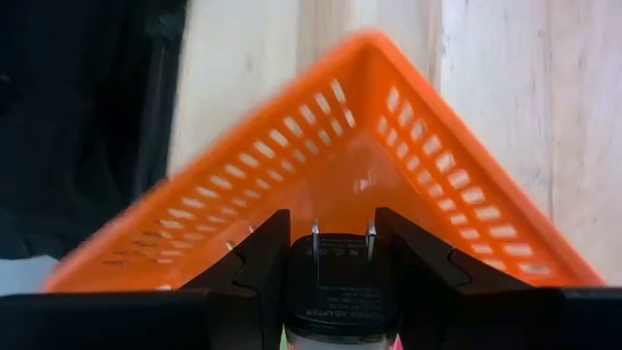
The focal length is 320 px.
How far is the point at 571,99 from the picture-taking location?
0.461ft

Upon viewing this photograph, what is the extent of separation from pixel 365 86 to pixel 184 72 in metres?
0.117

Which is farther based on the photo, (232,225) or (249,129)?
(232,225)

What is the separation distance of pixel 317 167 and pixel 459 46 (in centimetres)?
9.2

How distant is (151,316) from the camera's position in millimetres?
34

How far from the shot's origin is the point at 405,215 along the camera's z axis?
14.7cm

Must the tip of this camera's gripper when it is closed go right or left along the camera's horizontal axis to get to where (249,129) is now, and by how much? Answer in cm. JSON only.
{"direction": "left", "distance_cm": 3.1}

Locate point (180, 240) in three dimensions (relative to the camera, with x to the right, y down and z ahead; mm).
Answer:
(-60, 32, 146)

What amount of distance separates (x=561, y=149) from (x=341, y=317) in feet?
0.438

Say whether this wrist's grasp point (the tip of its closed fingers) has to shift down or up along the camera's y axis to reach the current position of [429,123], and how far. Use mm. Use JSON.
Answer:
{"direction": "up", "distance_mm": 35}

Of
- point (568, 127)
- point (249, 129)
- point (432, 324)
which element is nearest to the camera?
point (432, 324)

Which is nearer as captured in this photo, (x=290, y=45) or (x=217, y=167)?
(x=217, y=167)

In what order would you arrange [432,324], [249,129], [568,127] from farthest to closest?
[568,127] → [249,129] → [432,324]

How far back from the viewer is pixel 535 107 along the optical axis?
0.471 ft

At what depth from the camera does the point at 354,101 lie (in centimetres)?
12.9

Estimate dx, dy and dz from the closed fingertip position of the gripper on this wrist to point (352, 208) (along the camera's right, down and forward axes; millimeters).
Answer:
(10, -1, 43)

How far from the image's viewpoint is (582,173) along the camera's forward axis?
13.6 cm

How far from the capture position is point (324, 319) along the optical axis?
69mm

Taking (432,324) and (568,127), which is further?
(568,127)

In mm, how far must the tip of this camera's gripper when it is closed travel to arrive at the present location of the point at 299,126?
42

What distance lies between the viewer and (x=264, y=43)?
17.7 centimetres

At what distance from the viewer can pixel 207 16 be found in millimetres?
185

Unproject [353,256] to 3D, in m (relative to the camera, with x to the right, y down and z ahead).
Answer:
(0.012, 0.022, 0.084)

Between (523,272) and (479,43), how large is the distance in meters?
0.108

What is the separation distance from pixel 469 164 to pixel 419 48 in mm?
85

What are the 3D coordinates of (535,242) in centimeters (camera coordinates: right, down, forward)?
(6.6, 2.1, 9.2)
